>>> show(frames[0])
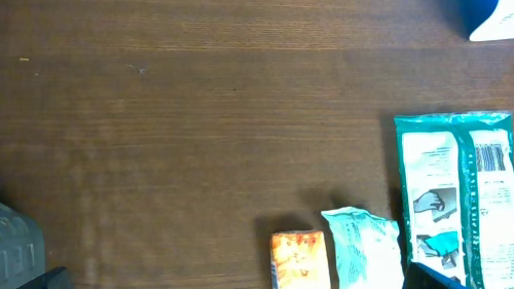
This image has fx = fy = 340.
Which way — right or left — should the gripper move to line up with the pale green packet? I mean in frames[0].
Right.

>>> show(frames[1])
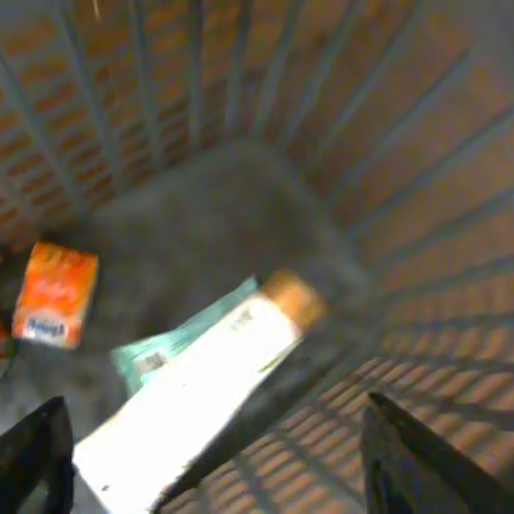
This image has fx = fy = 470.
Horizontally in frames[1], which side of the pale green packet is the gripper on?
Right.

